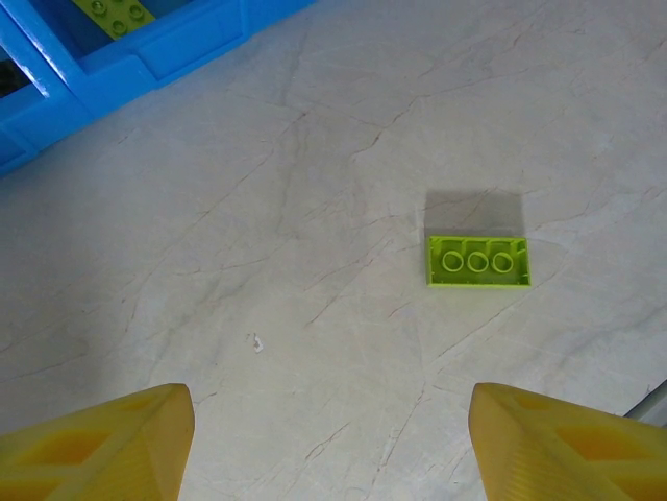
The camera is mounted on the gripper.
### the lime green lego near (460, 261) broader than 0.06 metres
No

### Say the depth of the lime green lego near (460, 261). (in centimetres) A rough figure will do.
26 centimetres

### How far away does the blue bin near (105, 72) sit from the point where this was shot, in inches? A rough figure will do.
9 inches

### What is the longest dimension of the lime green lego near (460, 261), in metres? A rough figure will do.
0.07 metres

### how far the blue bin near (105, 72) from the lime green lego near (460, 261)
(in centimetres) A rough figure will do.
24 centimetres

